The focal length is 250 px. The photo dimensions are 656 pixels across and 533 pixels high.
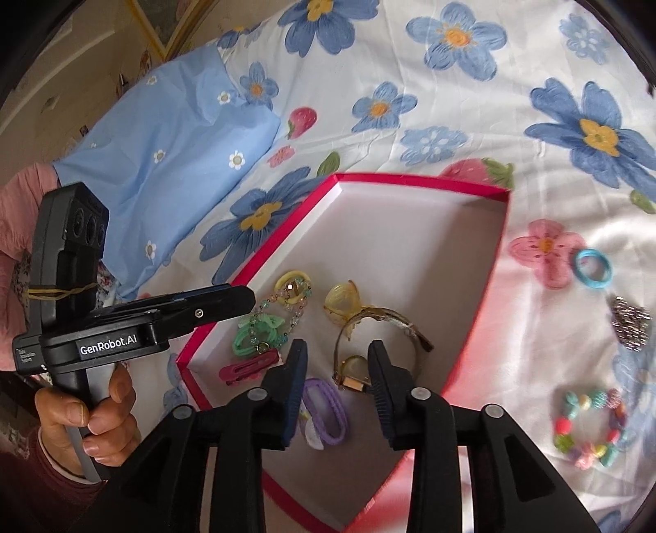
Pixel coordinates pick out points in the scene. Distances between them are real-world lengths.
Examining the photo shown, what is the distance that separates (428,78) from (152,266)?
27.94 inches

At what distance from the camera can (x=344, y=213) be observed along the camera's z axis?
27.9 cm

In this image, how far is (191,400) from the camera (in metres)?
0.207

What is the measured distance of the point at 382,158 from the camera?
0.376m

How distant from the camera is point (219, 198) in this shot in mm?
569

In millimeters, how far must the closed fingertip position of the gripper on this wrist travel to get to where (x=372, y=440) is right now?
65

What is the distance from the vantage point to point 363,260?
0.227 meters

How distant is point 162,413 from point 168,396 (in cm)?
2.9

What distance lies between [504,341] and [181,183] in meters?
0.695

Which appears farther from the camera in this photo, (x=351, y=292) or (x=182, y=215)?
(x=182, y=215)

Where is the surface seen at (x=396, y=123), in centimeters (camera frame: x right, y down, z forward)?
(11.7, -29.2, 39.3)

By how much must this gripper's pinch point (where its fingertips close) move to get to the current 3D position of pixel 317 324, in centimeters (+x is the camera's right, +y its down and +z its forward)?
(-1.3, -0.1, 7.6)

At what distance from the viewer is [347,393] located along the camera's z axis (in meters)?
0.157

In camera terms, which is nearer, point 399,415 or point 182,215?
point 399,415

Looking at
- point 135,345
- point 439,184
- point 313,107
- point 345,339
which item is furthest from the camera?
point 313,107

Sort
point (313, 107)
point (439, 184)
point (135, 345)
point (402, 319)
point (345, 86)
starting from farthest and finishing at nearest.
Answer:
1. point (313, 107)
2. point (345, 86)
3. point (439, 184)
4. point (402, 319)
5. point (135, 345)

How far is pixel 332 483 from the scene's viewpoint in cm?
12.0

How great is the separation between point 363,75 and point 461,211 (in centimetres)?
41.0

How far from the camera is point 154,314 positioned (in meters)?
0.101

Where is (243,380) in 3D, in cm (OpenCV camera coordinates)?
(-7.4, 8.3, 18.9)

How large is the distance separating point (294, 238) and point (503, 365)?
237 millimetres

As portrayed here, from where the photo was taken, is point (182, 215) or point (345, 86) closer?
point (345, 86)

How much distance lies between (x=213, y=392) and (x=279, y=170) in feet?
1.550

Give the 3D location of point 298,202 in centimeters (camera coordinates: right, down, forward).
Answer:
(-5.1, -11.5, 35.9)

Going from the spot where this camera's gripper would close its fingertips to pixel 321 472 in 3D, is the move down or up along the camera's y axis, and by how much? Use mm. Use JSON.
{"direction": "down", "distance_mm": 87}

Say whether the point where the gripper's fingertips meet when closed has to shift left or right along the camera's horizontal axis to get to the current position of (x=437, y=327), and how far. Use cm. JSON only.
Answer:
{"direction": "right", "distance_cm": 7.0}

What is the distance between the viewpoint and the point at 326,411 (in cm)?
15.1
